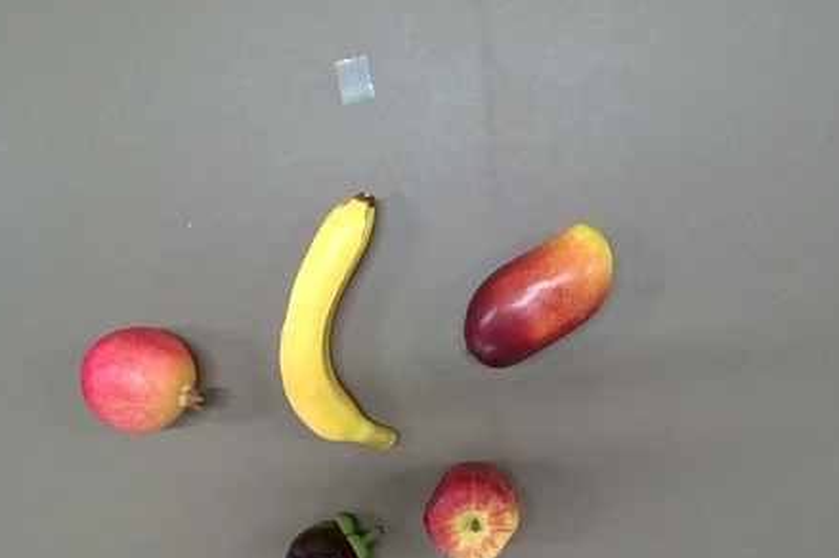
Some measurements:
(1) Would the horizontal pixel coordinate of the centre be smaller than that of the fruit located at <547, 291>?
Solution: yes
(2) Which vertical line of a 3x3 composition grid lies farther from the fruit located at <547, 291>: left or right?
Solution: left
